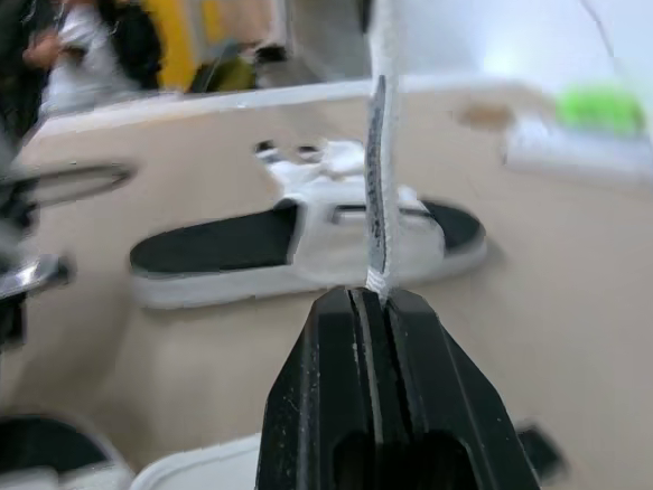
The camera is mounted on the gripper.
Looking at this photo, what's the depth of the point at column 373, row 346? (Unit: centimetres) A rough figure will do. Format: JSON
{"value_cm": 7}
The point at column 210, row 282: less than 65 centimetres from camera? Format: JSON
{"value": true}
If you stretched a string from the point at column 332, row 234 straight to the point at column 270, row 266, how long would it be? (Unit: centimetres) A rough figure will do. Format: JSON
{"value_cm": 5}
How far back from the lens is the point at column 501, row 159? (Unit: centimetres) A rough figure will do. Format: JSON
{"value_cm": 48}
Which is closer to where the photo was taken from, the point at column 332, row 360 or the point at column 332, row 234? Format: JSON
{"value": "point at column 332, row 360"}
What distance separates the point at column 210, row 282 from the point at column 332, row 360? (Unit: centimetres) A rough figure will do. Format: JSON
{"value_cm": 23}
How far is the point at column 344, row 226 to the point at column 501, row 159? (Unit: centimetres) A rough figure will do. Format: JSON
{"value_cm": 29}
